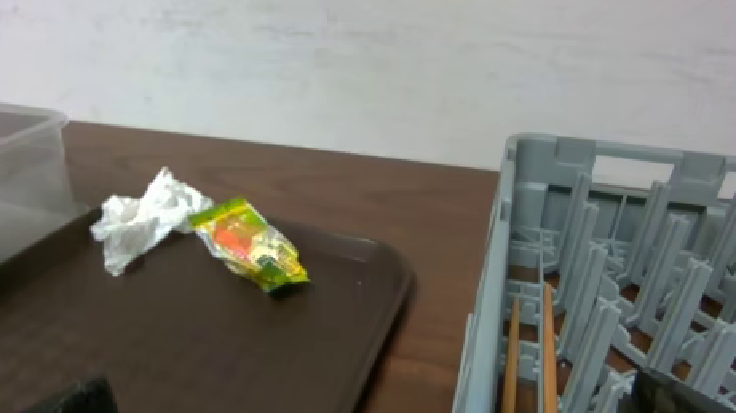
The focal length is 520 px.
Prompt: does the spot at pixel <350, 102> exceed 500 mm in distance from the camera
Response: Yes.

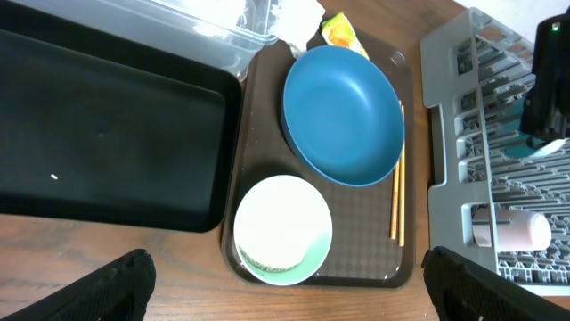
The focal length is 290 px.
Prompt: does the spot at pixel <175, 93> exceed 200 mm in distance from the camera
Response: Yes.

